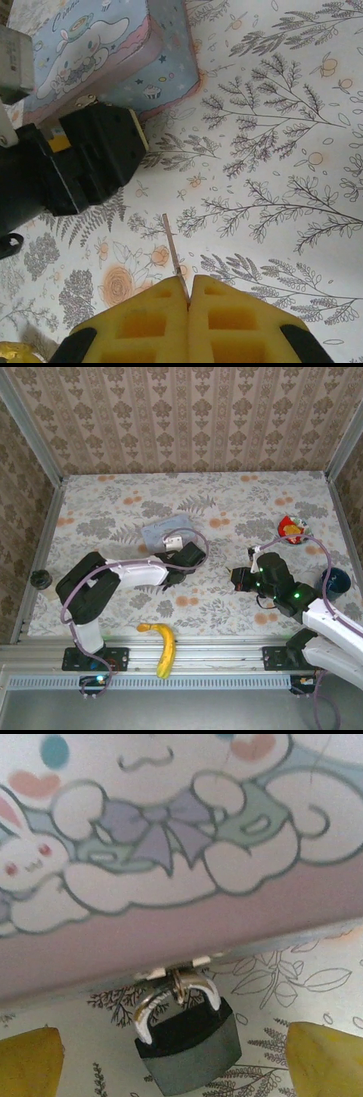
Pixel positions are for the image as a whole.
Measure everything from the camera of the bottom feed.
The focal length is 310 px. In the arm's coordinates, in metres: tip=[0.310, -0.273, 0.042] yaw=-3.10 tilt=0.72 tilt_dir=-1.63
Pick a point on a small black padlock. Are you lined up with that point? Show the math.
Small black padlock: pixel (189, 1048)
Spot straight below the gripper: (171, 1038)
Offset right in the image ~ 0.006 m
Offset up in the image ~ -0.003 m
Image right, in the arm's axes = (cos(yaw), sin(yaw)) = (cos(-3.10), sin(-3.10)) = (-0.999, -0.042)
Image up, in the arm's axes = (-sin(yaw), cos(yaw)) = (0.042, -0.999)
Move = offset right * image right + offset up * image up = 0.006 * (-0.999, -0.042) + (-0.003) * (0.042, -0.999) = (-0.006, 0.003) m
New position = tip + move = (0.310, -0.273) + (-0.006, 0.003) = (0.304, -0.270) m
Distance to move = sqrt((-0.006)**2 + 0.003**2) = 0.007 m
Lined up (within 0.02 m)? 0.007 < 0.02, so yes
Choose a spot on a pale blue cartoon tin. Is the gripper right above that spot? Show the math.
Pale blue cartoon tin: pixel (149, 854)
Spot straight below the gripper: (171, 1038)
Offset right in the image ~ -0.007 m
Offset up in the image ~ 0.036 m
Image right, in the arm's axes = (cos(yaw), sin(yaw)) = (cos(-3.10), sin(-3.10)) = (-0.999, -0.042)
Image up, in the arm's axes = (-sin(yaw), cos(yaw)) = (0.042, -0.999)
Move = offset right * image right + offset up * image up = -0.007 * (-0.999, -0.042) + 0.036 * (0.042, -0.999) = (0.009, -0.036) m
New position = tip + move = (0.310, -0.273) + (0.009, -0.036) = (0.319, -0.309) m
Distance to move = sqrt(0.009**2 + (-0.036)**2) = 0.037 m
Lined up (within 0.02 m)? 0.037 >= 0.02, so no
